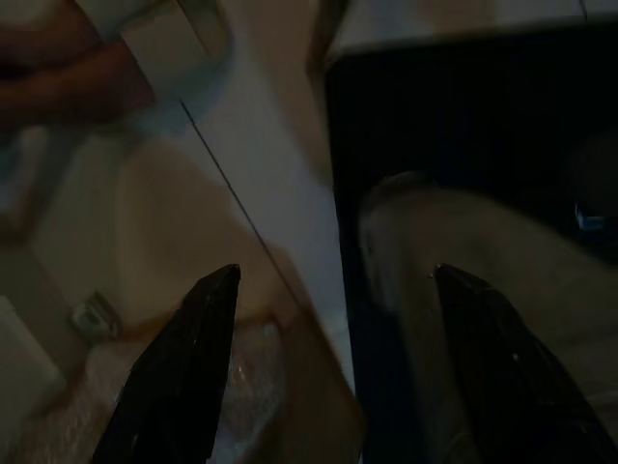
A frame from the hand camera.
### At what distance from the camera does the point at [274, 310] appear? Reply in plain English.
Seen from the camera, the point at [274, 310] lies at a depth of 24.5 inches.

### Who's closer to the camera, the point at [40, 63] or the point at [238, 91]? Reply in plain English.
Of the point at [238, 91] and the point at [40, 63], the one nearer the lens is the point at [40, 63].

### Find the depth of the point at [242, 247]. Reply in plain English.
The point at [242, 247] is at a depth of 23.5 inches.

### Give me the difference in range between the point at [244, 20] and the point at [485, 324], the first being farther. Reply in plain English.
The depth offset of the point at [244, 20] relative to the point at [485, 324] is 16.9 inches.

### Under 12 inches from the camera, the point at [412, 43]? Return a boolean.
false

